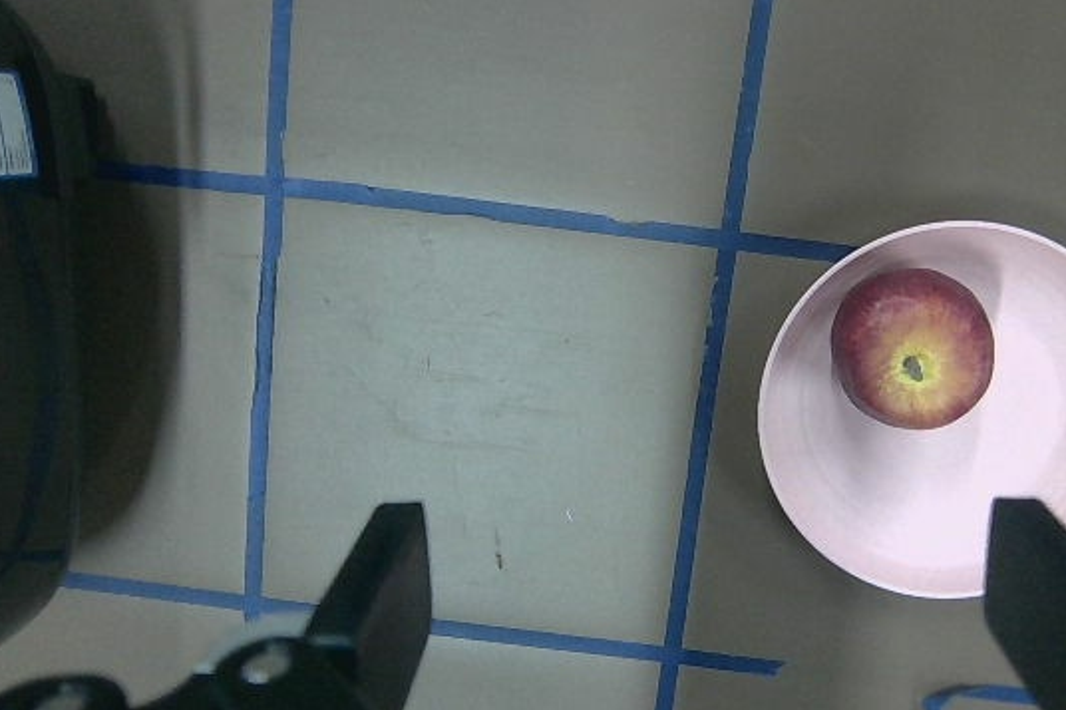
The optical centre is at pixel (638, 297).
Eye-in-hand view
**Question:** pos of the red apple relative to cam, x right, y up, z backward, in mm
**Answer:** [123, -19, -422]

